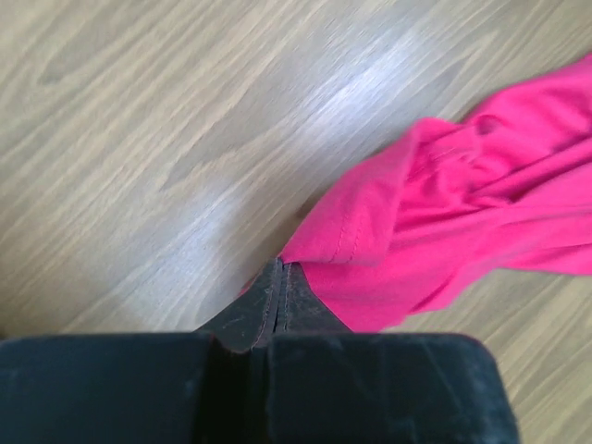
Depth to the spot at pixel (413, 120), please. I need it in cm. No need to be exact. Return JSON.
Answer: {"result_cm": 24}
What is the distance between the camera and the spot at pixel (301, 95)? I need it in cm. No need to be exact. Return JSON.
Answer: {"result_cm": 23}
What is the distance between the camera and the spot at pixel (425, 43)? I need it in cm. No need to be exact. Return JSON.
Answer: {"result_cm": 24}
